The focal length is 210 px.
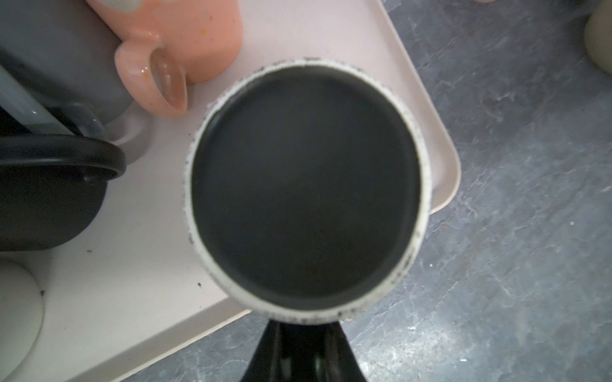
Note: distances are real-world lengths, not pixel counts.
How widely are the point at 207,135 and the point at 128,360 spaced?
175mm

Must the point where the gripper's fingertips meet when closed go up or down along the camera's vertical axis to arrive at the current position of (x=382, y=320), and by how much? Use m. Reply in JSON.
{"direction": "down", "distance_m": 0.042}

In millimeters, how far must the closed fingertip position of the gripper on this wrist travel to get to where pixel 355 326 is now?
94

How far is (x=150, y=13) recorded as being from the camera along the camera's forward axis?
11.6cm

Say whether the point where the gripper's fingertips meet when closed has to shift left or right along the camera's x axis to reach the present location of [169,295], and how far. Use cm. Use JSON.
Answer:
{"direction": "left", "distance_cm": 9.8}

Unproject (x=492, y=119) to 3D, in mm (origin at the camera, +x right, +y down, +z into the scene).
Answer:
(173, -64, 195)

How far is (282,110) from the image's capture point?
0.231 ft

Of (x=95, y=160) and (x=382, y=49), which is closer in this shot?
(x=95, y=160)

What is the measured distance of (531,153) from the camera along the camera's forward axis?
0.19 metres

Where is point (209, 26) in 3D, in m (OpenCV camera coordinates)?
(-0.062, -0.102, 0.139)

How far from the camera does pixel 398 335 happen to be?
6.60 inches

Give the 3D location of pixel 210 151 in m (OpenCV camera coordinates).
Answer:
(-0.031, -0.013, 0.070)

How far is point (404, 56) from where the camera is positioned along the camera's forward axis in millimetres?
180

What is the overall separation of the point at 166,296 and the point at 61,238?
8.0cm

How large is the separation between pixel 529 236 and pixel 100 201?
0.35 metres

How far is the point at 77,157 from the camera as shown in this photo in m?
0.11

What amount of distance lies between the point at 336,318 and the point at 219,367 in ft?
0.48

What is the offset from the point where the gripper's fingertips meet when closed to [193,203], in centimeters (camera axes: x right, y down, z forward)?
(-3.4, -4.8, -2.6)

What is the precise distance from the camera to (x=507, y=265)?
0.592 feet

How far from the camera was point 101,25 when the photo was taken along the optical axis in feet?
0.45

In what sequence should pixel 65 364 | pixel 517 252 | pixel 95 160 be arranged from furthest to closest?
pixel 517 252 > pixel 65 364 > pixel 95 160

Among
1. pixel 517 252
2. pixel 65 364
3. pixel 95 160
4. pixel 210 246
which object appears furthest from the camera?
pixel 517 252

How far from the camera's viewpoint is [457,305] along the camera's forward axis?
174mm

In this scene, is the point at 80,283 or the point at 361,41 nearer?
the point at 80,283

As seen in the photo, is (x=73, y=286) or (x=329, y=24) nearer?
(x=73, y=286)

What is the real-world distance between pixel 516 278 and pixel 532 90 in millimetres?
164

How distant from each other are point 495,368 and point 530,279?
0.244 ft
